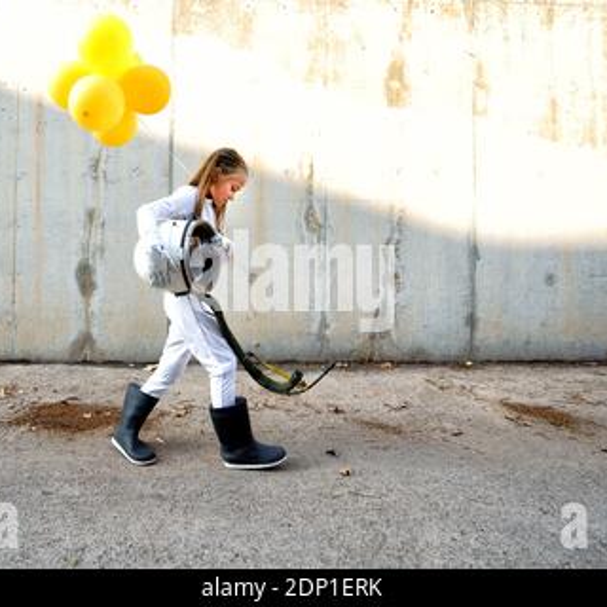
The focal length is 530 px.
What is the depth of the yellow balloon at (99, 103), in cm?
276.2
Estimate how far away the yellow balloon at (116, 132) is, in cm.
312.2
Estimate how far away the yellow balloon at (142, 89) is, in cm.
301.4
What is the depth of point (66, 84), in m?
2.96
